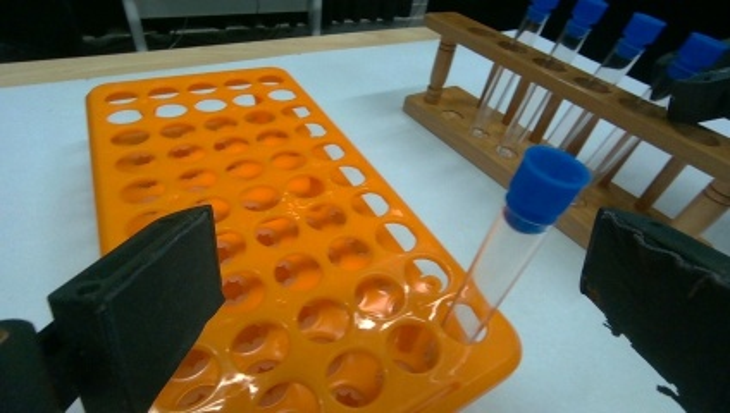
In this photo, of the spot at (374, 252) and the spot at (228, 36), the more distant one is the spot at (228, 36).
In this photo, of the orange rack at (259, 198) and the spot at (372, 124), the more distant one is the spot at (372, 124).
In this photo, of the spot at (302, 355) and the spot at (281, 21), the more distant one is the spot at (281, 21).
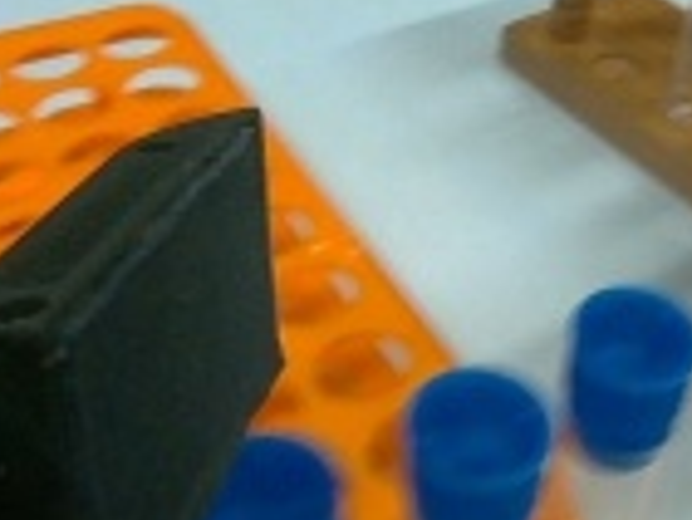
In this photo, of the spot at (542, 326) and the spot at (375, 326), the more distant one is the spot at (542, 326).
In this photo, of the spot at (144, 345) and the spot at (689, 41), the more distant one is the spot at (689, 41).
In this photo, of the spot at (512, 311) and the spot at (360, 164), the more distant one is the spot at (360, 164).
